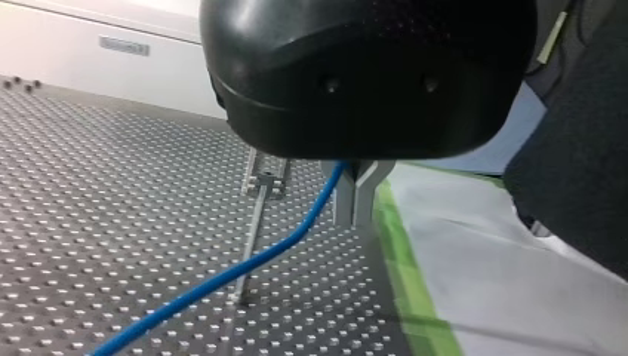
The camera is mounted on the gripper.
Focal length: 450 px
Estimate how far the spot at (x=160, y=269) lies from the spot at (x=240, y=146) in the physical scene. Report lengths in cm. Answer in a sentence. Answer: The estimated distance from the spot at (x=160, y=269) to the spot at (x=240, y=146) is 33.0 centimetres.
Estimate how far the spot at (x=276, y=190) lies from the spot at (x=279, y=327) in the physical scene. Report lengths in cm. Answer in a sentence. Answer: The estimated distance from the spot at (x=276, y=190) to the spot at (x=279, y=327) is 11.7 centimetres.
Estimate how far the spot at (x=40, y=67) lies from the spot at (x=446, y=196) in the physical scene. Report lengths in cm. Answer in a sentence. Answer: The estimated distance from the spot at (x=40, y=67) to the spot at (x=446, y=196) is 103.6 centimetres.
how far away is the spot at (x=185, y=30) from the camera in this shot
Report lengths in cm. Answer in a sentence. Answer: The estimated depth of the spot at (x=185, y=30) from the camera is 113.3 centimetres.
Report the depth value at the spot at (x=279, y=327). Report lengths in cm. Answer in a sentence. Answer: The spot at (x=279, y=327) sits 37.7 centimetres from the camera.
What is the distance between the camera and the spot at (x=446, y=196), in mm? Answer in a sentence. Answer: The distance from the camera to the spot at (x=446, y=196) is 741 millimetres.
